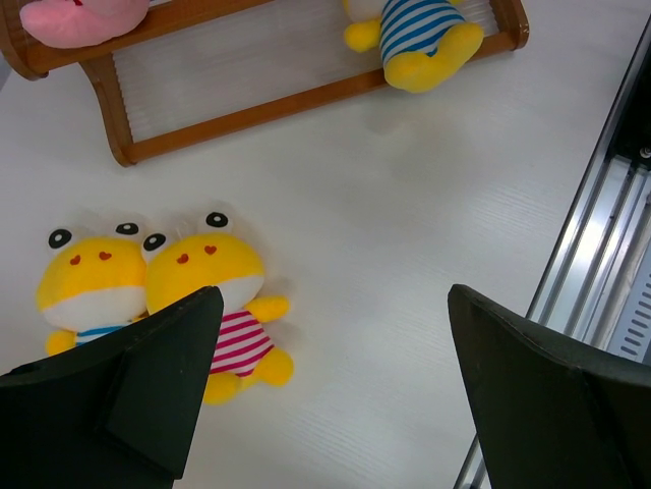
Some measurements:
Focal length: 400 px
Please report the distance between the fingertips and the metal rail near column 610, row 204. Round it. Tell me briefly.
The metal rail near column 610, row 204 is located 45 cm from the end effector's fingertips.

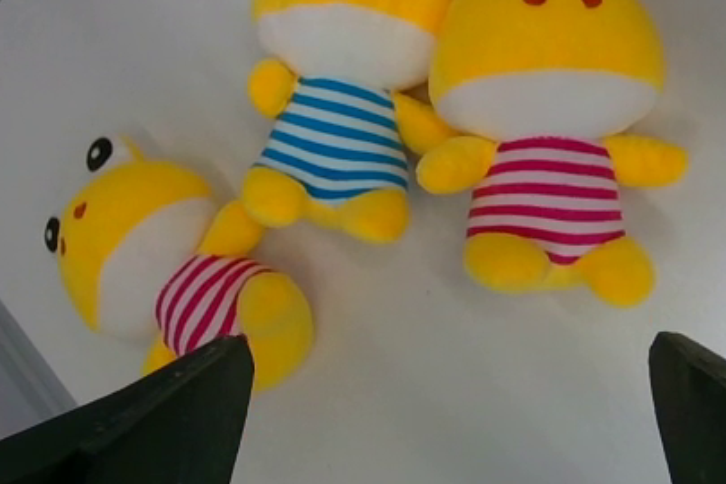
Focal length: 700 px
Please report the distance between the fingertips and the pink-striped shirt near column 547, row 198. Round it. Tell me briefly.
The pink-striped shirt near column 547, row 198 is located 22 cm from the end effector's fingertips.

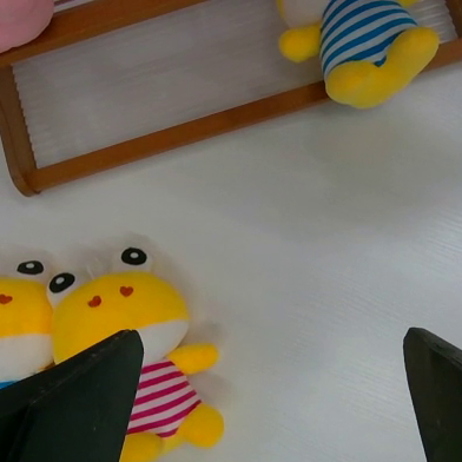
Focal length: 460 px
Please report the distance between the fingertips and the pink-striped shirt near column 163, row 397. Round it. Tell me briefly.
The pink-striped shirt near column 163, row 397 is located 28 cm from the end effector's fingertips.

